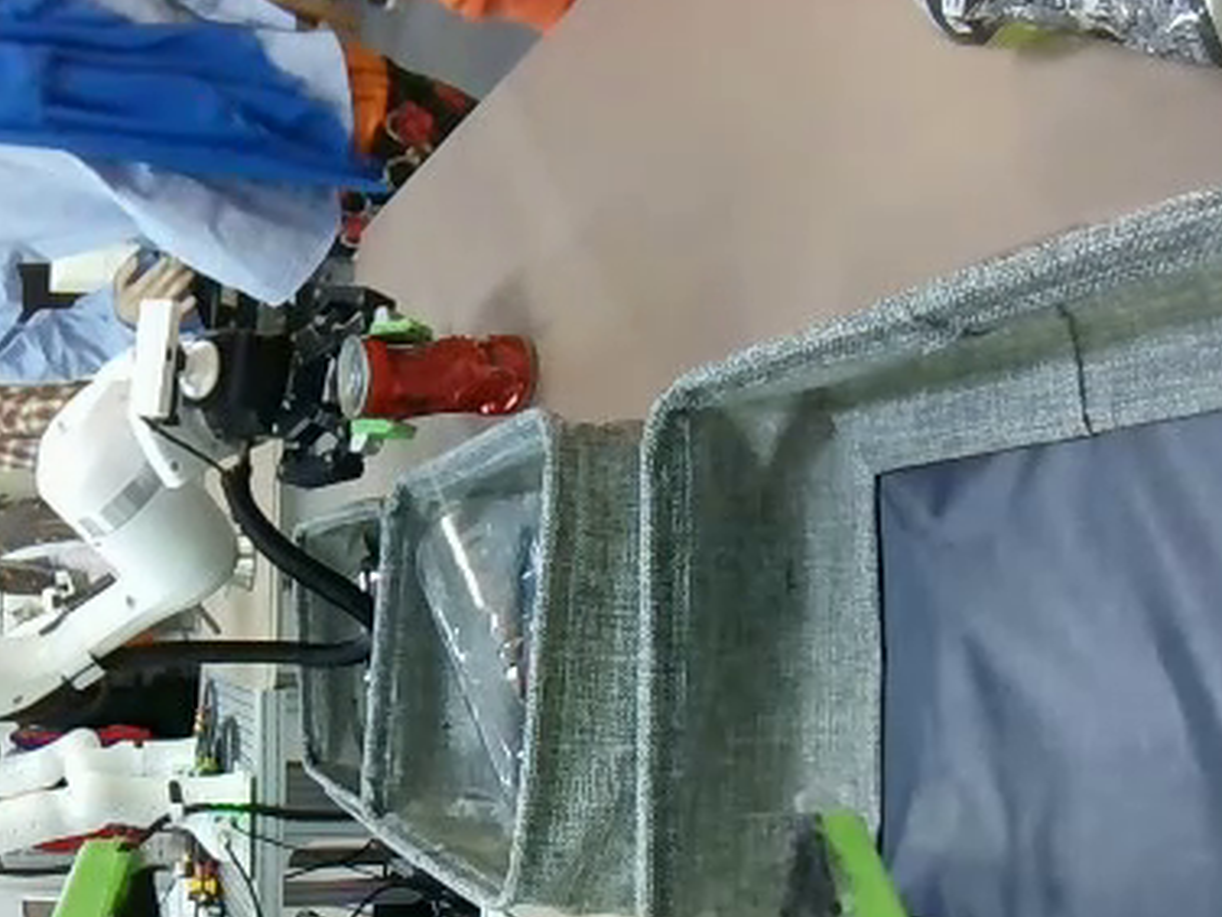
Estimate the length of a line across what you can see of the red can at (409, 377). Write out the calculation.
True span ~ 12.7 cm
Endpoints: (338, 380), (533, 374)
Span in pixels = sqrt((533 - 338)**2 + (380 - 374)**2) = 195 px
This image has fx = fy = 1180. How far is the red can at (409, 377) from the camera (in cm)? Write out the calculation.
Depth = focal length * true span / span in pixels = 1180 * 12.7 / 195 = 76.9 cm
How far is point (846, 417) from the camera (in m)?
0.41
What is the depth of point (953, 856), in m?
0.36
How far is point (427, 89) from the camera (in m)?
1.28
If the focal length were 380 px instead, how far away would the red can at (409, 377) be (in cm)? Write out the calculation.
Depth = focal length * true span / span in pixels = 380 * 12.7 / 195 = 24.7 cm
